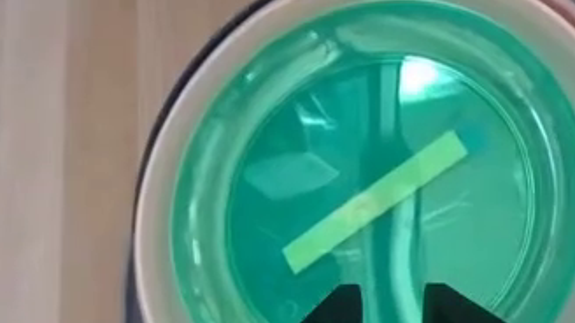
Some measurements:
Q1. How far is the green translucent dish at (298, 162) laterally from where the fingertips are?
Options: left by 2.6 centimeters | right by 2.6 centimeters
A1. left by 2.6 centimeters

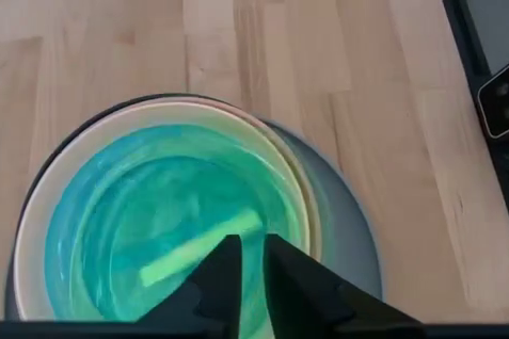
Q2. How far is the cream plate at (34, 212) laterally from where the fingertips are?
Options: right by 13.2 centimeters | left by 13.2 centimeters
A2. left by 13.2 centimeters

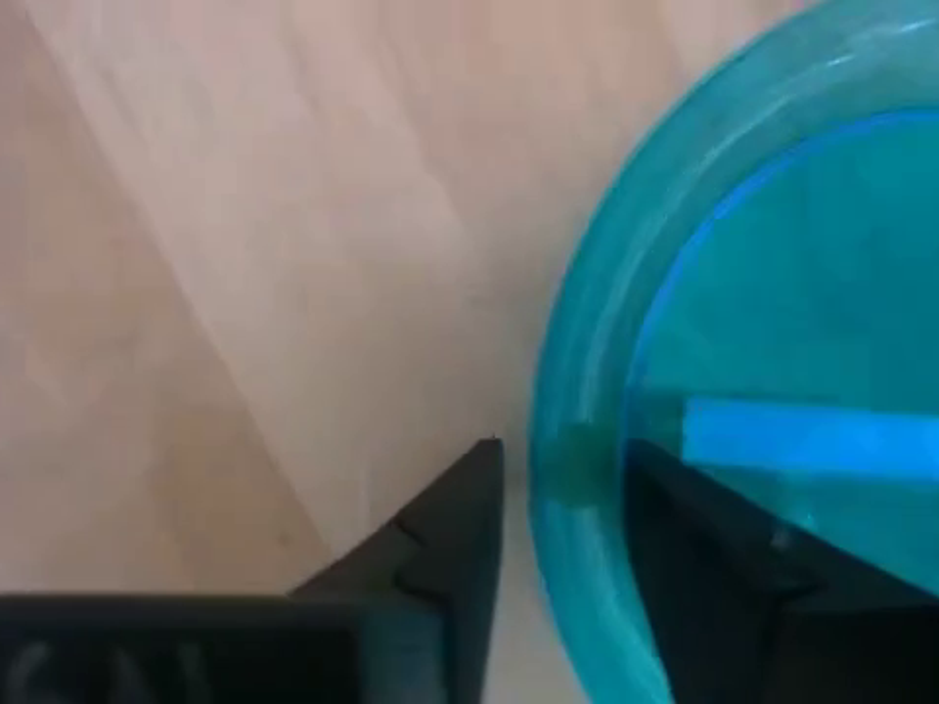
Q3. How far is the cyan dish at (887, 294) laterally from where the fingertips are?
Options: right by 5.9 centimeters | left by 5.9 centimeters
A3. right by 5.9 centimeters

